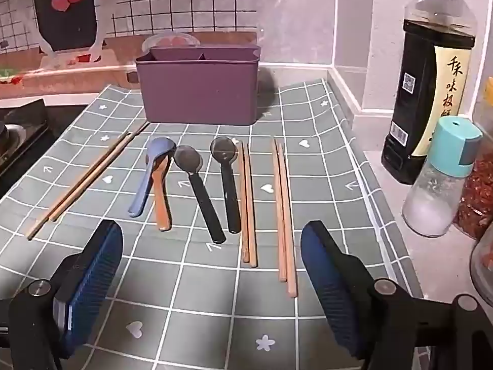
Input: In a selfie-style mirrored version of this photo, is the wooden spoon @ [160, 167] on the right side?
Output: yes
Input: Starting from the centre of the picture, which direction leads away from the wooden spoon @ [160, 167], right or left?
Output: right
